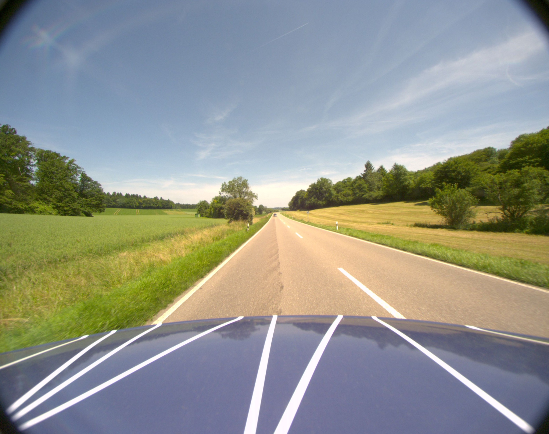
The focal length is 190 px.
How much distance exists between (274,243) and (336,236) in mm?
5896

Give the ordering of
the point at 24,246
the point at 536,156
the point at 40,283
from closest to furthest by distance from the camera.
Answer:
the point at 40,283 → the point at 24,246 → the point at 536,156

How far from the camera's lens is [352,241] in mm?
12387

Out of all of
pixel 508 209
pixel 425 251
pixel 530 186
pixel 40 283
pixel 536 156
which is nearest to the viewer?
pixel 40 283

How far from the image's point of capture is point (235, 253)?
9.15 meters

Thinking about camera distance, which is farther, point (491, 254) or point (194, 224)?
point (194, 224)

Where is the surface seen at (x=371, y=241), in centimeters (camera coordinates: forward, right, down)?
(1155, 574, 134)

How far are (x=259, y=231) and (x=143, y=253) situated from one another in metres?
12.0

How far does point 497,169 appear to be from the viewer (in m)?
51.4

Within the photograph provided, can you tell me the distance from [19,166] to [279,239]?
102m

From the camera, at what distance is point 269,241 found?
12669 millimetres

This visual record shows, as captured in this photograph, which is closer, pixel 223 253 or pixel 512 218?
pixel 223 253

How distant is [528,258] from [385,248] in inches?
297

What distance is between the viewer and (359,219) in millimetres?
57397

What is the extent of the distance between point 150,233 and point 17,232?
306 inches

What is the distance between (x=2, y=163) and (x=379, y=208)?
408 ft

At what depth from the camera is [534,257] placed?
1013cm

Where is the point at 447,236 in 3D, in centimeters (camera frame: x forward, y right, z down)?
(1956, 1745, 172)

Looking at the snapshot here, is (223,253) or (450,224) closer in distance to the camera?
(223,253)

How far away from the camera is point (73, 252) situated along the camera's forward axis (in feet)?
34.1

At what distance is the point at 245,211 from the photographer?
113 feet

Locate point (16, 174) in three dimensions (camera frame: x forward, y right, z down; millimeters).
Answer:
(64923, -87379, -15036)

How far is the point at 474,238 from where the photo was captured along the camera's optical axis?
1739 centimetres
